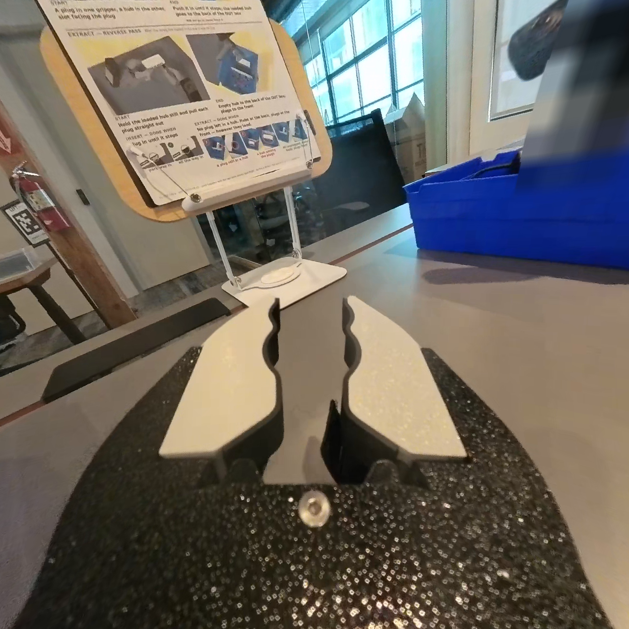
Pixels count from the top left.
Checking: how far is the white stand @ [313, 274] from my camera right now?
about 47.9 cm
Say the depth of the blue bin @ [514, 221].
about 33.6 cm
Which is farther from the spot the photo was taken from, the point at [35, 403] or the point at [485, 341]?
the point at [35, 403]
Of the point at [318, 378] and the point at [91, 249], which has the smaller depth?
the point at [318, 378]
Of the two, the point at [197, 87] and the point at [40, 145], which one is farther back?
the point at [40, 145]
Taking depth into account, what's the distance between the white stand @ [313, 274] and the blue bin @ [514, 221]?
about 28.6 cm
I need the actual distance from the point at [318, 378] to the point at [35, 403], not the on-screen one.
about 36.3 cm
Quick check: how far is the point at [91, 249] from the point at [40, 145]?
about 156.5 cm
